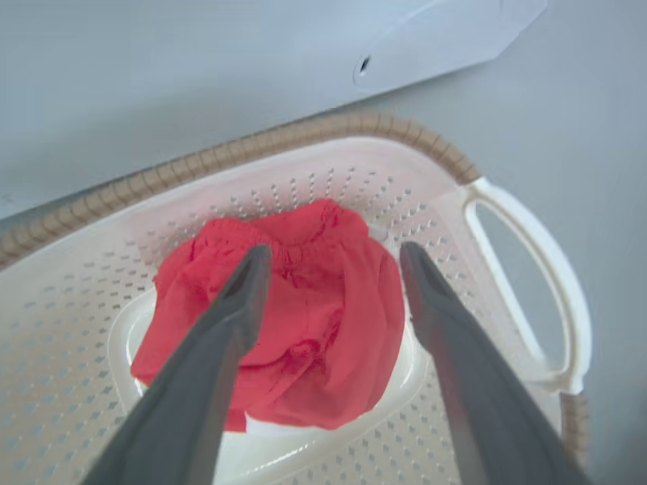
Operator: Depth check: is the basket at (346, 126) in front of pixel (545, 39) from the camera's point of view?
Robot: Yes
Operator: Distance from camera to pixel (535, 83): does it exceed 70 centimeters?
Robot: No
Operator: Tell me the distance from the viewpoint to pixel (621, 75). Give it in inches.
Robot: Roughly 13.3 inches
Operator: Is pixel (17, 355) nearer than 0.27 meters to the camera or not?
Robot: Yes
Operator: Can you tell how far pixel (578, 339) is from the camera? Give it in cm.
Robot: Roughly 15.7 centimeters
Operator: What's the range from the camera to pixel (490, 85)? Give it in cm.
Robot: Roughly 33.1 centimeters
